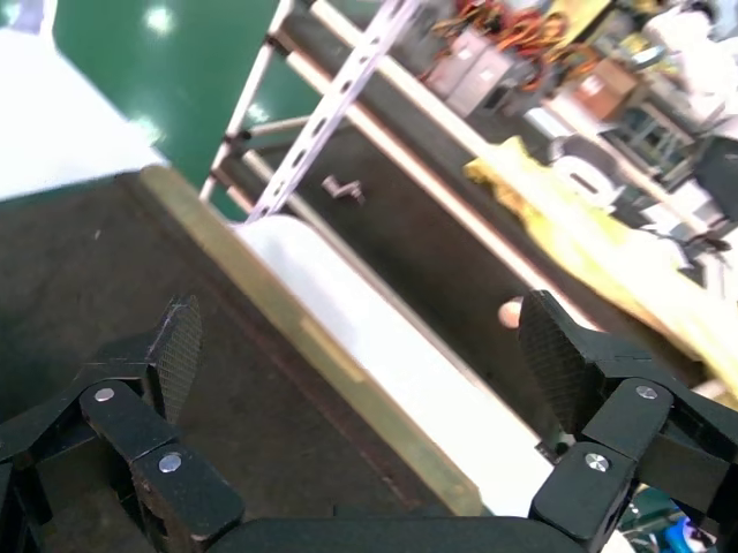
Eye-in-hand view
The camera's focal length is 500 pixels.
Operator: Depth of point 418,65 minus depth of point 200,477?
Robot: It's 116.3 cm farther away.
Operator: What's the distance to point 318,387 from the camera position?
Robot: Roughly 44.2 cm.
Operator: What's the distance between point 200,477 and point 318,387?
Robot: Somewhere around 36.9 cm.
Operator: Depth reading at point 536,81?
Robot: 136.6 cm.
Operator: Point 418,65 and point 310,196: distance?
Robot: About 41.7 cm, straight-line.
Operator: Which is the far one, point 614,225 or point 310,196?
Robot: I'd go with point 310,196.
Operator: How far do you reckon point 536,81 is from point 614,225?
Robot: I'd say 53.6 cm.
